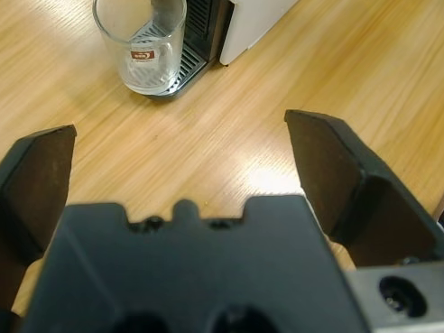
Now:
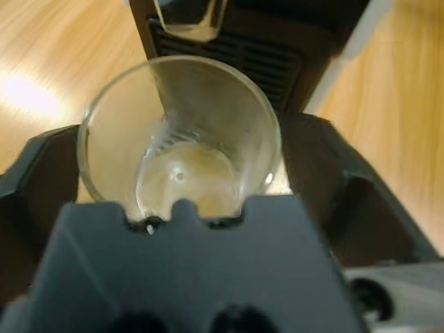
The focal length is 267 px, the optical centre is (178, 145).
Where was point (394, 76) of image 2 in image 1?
[314, 48]
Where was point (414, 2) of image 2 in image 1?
[365, 3]
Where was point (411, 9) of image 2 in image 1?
[358, 7]
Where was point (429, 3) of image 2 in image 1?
[376, 7]
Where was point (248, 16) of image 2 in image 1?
out of view
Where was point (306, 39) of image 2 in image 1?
out of view
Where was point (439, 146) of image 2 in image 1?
[313, 97]
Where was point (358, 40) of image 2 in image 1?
out of view
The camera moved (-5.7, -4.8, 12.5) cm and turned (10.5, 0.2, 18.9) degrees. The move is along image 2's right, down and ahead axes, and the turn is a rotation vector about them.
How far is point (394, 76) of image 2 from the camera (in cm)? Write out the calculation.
In image 1: (314, 48)
Lens distortion: small
Without the rotation = (314, 48) rotated by (-10.5, -0.2, -18.9) degrees = (276, 64)
Disparity in x = 276 - 394 = -118 px
Pixels from centre = 276 - 178 = 98 px
Depth = (focal length · move right - pixels from centre · move ahead) / disparity = (267 · (-5.7) - 98 · 12.5) / (-118) = (-1521.9 - 1225) / (-118) = -2746.9 / (-118) = 23.3 cm
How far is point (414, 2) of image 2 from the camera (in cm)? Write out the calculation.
In image 1: (365, 3)
Lens distortion: too large to triangulate
Depth ≈ 26.8 cm
